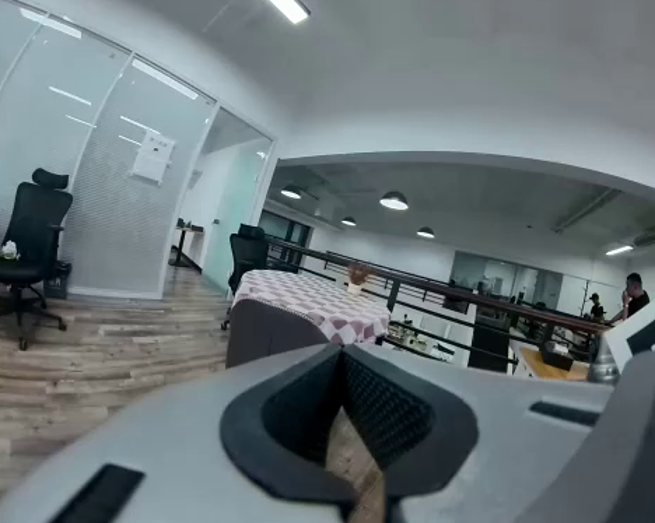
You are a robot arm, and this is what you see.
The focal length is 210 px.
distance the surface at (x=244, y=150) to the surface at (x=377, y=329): 3.39m.
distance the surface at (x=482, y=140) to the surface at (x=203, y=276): 4.12m.
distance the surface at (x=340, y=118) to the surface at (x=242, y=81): 1.35m.
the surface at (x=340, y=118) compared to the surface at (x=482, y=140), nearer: The surface at (x=482, y=140).
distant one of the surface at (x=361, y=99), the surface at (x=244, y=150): The surface at (x=244, y=150).
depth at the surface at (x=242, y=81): 2.03m.
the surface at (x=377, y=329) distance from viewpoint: 1.08m.
